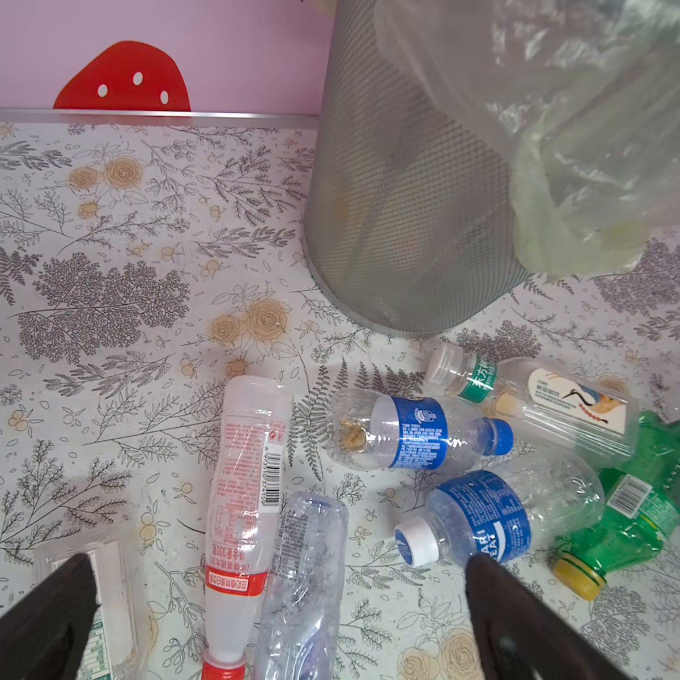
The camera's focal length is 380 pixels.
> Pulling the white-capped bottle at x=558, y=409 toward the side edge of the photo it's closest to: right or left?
right
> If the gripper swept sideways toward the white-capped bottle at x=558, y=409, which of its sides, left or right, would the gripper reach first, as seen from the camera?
left
